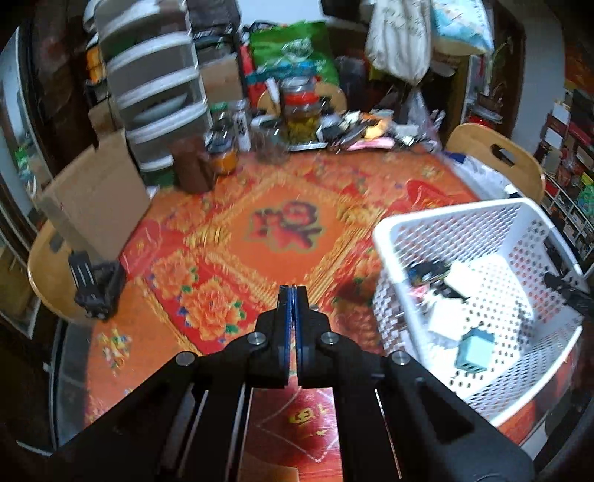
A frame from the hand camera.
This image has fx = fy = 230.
**How far into the scene is the basket located at 438,218, counting from the camera in meters?**
about 0.21 m

**How far is the table located at 230,259 from me, looking through this camera in meters?**
about 0.35 m

**Pixel 256,92: how much farther than pixel 475,185 in meters?**
about 0.44 m

**From the camera's point of view, which is nearer: pixel 210,189 or pixel 183,264?**
pixel 183,264

